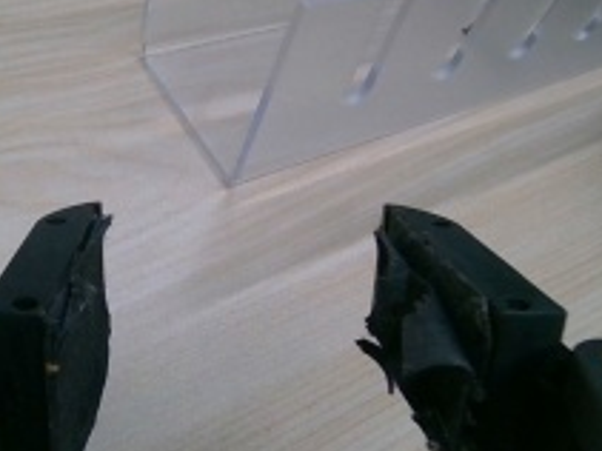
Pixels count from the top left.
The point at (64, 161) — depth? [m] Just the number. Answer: 0.182
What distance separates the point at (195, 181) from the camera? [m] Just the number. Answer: 0.195
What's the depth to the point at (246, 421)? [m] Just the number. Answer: 0.155
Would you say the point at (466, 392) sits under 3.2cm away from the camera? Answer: No
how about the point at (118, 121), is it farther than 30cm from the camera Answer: No
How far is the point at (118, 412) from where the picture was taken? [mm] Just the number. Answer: 145
